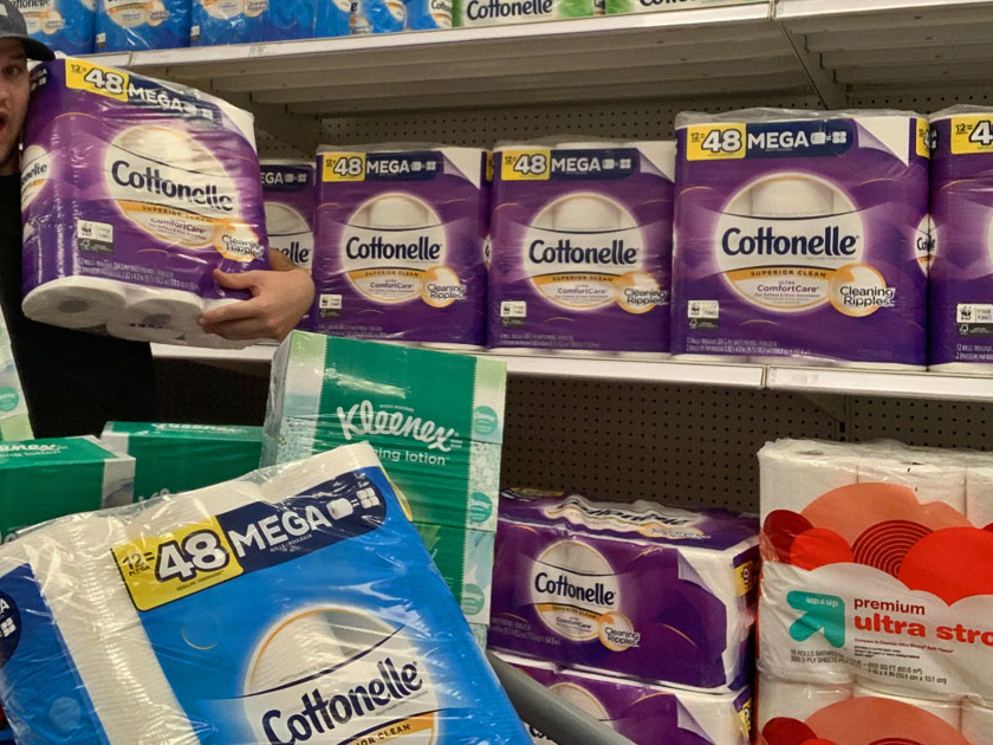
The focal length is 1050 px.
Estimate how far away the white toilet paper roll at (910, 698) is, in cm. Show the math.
Edges: (857, 683), (960, 715)
Actual size ≈ 16.3 cm
Apparent size = √((960 - 857)² + (715 - 683)²) = 108 px
Depth = focal length · actual size / apparent size = 1050 · 16.3 / 108 = 158.5 cm
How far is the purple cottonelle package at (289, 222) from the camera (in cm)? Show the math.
Edges: (287, 158), (297, 267)
Actual size ≈ 23.7 cm
Apparent size = √((297 - 287)² + (267 - 158)²) = 109 px
Depth = focal length · actual size / apparent size = 1050 · 23.7 / 109 = 228.3 cm
